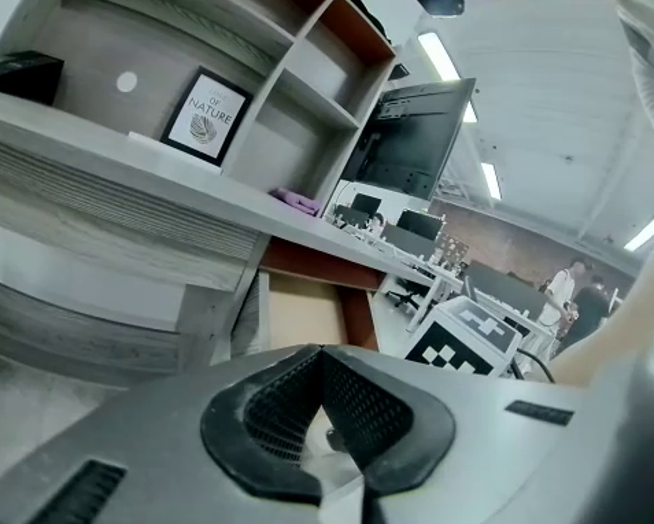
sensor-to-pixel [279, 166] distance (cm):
54.0
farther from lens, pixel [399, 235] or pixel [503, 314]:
pixel [399, 235]
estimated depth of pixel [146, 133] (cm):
31.9
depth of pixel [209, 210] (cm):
11.1
